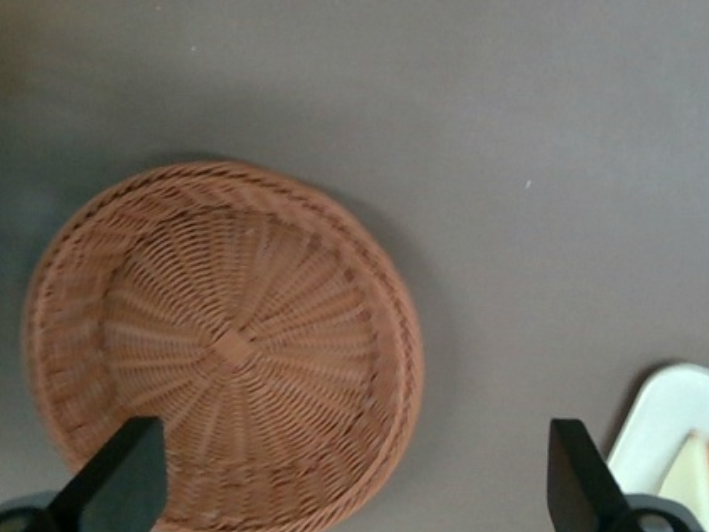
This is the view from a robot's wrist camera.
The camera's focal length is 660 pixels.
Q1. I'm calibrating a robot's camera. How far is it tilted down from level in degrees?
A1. 73°

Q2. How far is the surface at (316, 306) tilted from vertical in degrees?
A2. 88°

